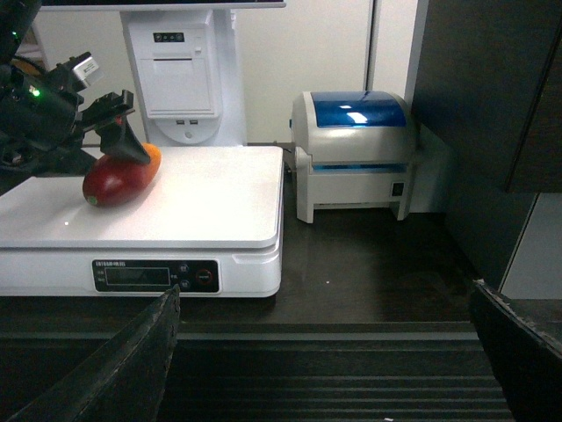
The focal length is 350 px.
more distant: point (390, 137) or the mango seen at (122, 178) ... point (390, 137)
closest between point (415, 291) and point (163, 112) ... point (415, 291)
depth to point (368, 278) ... 44.3 centimeters
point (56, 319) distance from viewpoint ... 38.4 centimeters
